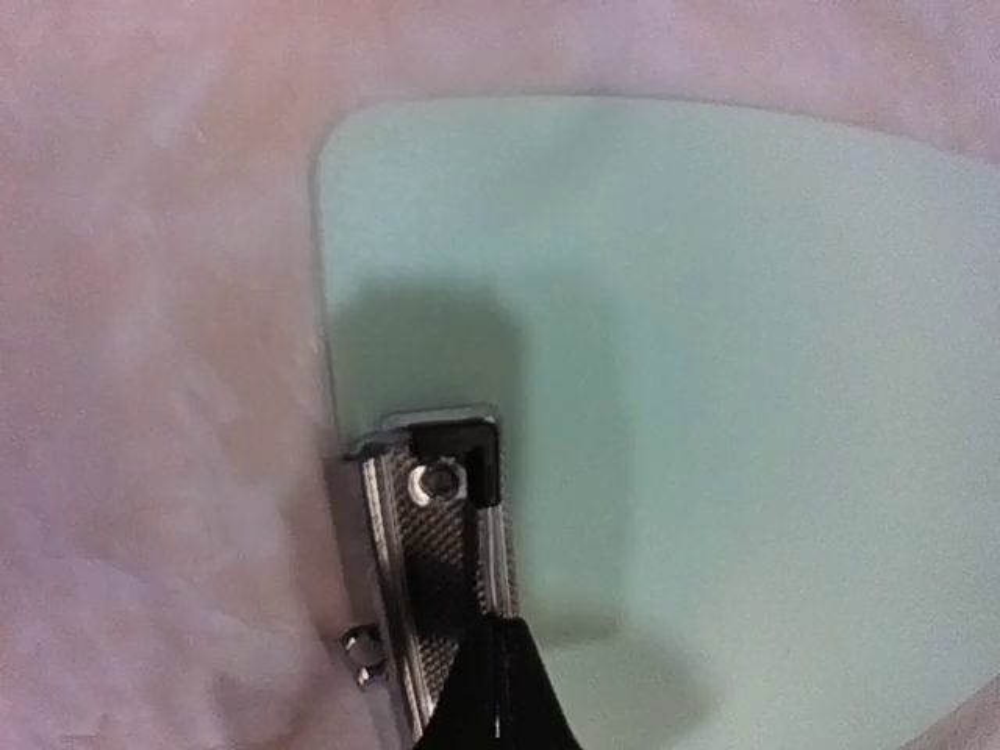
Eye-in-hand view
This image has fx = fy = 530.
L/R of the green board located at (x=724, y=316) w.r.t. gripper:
right
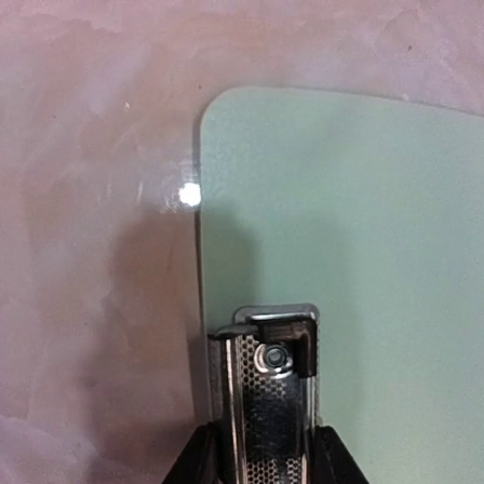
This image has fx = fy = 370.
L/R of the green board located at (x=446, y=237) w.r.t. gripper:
right
